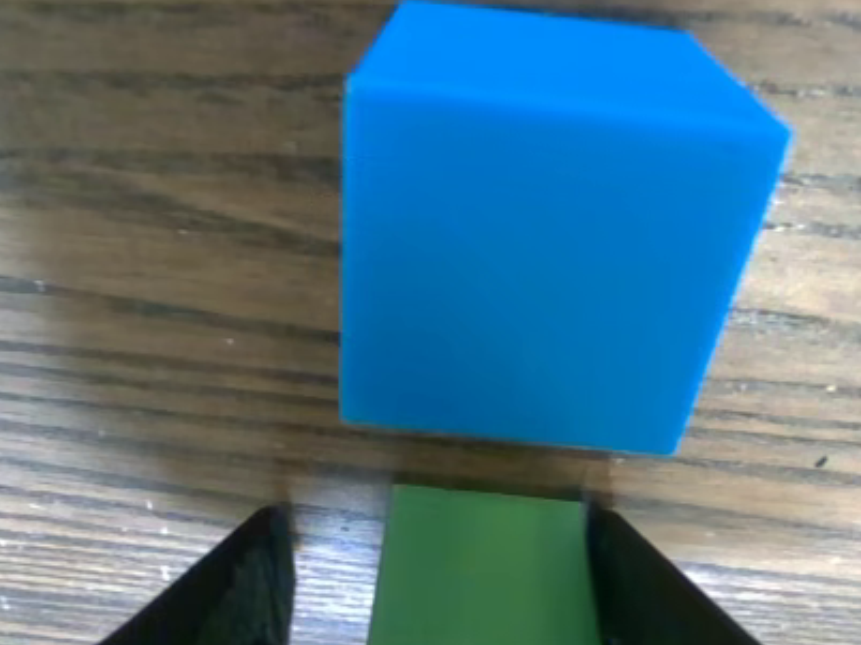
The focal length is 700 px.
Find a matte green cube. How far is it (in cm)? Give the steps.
Location: (515, 579)
Edge pixels: (378, 596), (592, 596)
Span in the image = 592 - 378 = 214 px
Real span: about 2.5 cm
Distance from the camera = focal length * real span / span in the image = 700 * 2.5 / 214 = 8.2 cm
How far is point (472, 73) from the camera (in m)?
0.045
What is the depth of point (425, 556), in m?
0.085
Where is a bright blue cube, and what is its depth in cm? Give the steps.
Location: (566, 151)
Edge pixels: (346, 207), (748, 252)
Span in the image = sqrt((748 - 346)^2 + (252 - 207)^2) = 405 px
Real span: about 2.7 cm
Distance from the camera = focal length * real span / span in the image = 700 * 2.7 / 405 = 4.7 cm
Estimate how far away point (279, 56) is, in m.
0.067
